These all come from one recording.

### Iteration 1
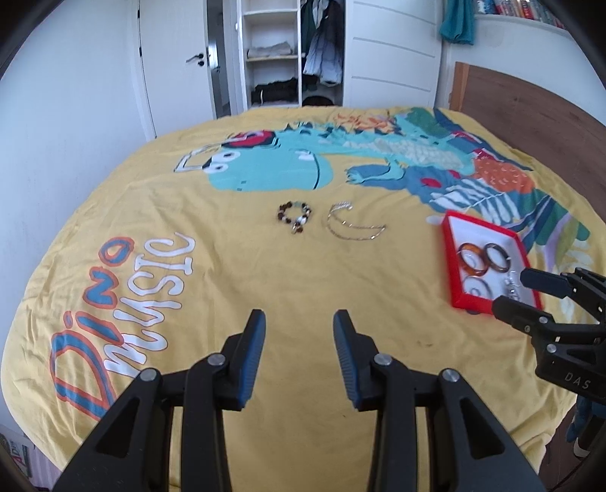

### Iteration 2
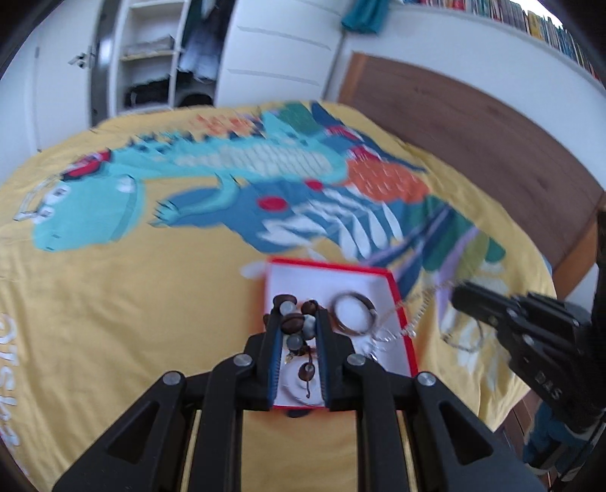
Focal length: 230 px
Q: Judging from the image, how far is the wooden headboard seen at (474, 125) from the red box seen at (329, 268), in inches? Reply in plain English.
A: Approximately 33.4 inches.
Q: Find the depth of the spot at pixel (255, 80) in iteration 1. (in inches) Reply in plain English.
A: Its depth is about 57.0 inches.
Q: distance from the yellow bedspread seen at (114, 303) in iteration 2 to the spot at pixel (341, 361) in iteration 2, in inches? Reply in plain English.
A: Around 12.9 inches.
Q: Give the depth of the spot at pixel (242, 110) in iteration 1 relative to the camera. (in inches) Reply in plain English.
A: Estimated at 51.7 inches.
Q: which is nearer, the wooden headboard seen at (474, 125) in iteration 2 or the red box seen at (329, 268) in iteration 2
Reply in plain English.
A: Pretty sure it's the red box.
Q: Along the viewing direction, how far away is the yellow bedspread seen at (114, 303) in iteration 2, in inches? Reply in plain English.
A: 9.7 inches from the camera.
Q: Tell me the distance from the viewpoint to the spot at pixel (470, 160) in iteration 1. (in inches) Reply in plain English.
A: 24.7 inches from the camera.
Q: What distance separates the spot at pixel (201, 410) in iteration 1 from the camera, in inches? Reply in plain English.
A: About 2.1 inches.
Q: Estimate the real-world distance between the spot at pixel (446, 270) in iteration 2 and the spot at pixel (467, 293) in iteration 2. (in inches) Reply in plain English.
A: approx 14.2 inches
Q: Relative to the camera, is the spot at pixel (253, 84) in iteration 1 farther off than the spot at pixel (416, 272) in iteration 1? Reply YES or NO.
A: YES.
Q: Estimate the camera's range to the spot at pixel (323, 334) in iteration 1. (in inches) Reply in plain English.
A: Somewhere near 10.7 inches.
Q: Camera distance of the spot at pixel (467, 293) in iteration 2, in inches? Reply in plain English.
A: Somewhere near 4.9 inches.
